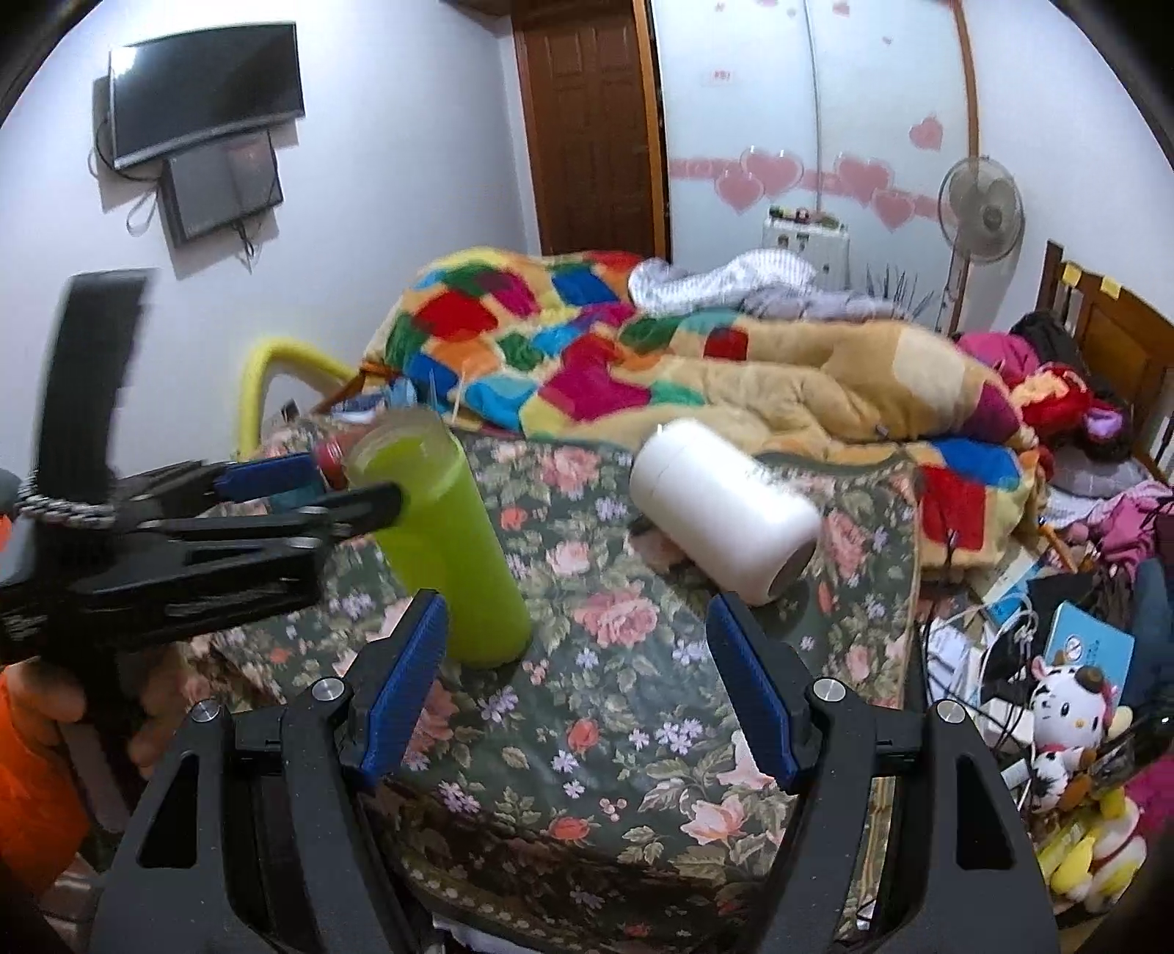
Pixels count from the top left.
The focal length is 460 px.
(1) If you listed the objects in the order a Hebrew reader scans a line, which comes first, the white bottle @ column 723, row 511 or the green cup?
A: the green cup B: the white bottle
Solution: B
(2) In the camera view, does sliding the white bottle @ column 723, row 511 toward the green cup mean moving it left or right?
A: left B: right
Solution: A
